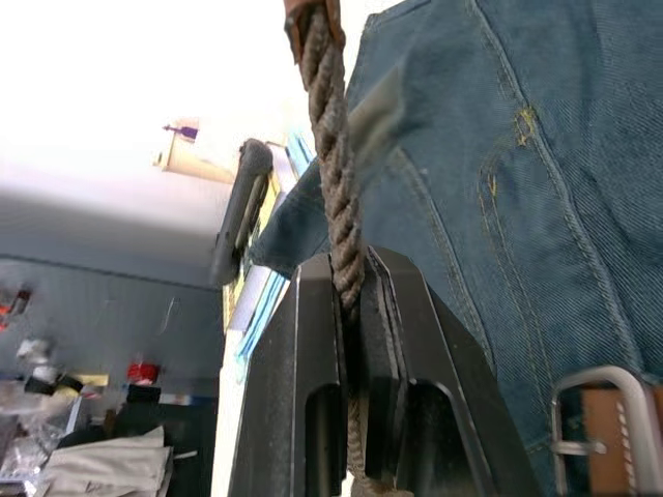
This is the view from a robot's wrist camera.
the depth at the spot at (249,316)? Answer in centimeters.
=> 53.3 cm
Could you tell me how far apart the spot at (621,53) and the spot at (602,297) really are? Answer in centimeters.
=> 9.7 cm
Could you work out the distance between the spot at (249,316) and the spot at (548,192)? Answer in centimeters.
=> 42.5 cm
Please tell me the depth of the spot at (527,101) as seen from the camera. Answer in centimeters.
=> 19.7 cm
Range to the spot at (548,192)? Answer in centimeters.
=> 17.9 cm
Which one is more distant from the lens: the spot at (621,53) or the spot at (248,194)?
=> the spot at (248,194)
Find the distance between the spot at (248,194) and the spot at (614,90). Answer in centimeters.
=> 40.0 cm
